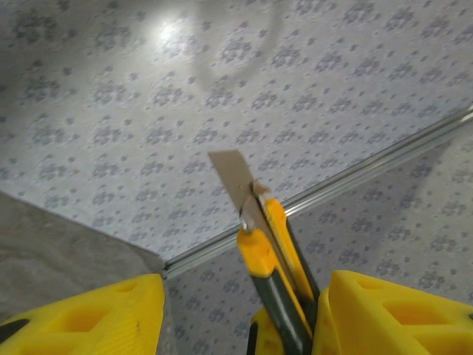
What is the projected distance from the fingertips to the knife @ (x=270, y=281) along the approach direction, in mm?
24
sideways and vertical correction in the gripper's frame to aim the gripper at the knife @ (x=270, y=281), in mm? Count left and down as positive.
(-11, 22)
